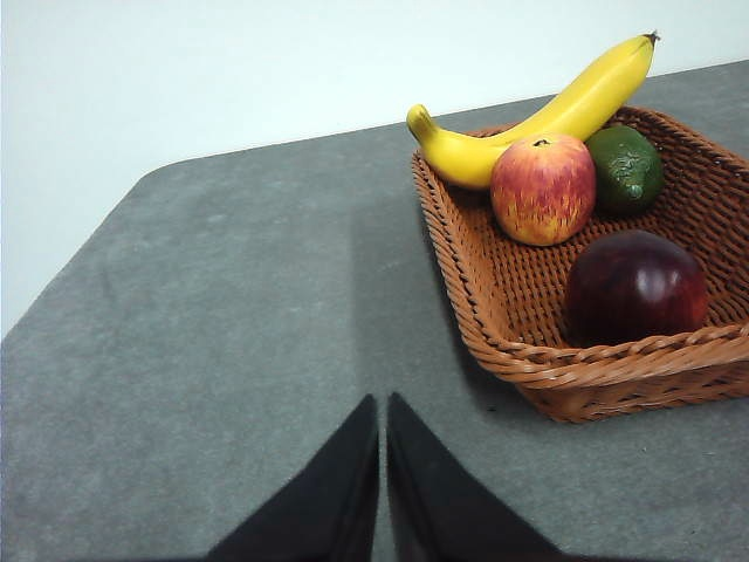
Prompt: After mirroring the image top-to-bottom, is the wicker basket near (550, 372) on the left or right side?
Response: Right

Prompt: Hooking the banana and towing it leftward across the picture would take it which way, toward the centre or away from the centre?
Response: Toward the centre

